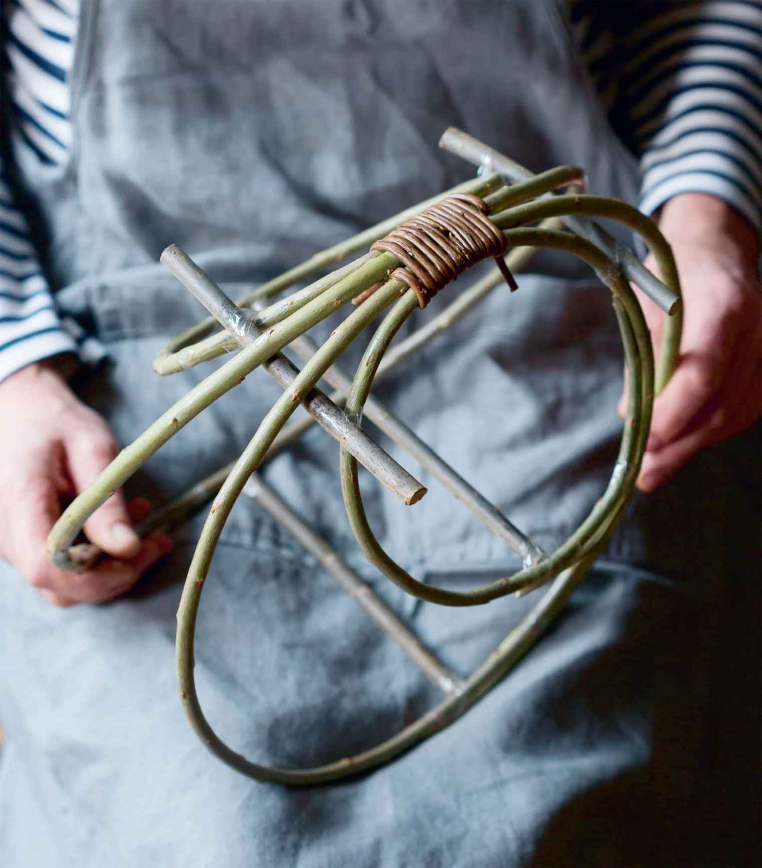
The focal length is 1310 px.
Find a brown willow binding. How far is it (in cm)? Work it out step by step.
Location: (442, 246)
Edges: (354, 299), (493, 224)
Apparent size = √((493 − 354)² + (299 − 224)²) = 158 px
Physical size ≈ 7.5 cm
Depth = focal length × physical size ÷ apparent size = 1310 × 7.5 ÷ 158 = 62.2 cm
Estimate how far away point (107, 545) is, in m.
0.80
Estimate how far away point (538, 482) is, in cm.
89.2
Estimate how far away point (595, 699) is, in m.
0.84
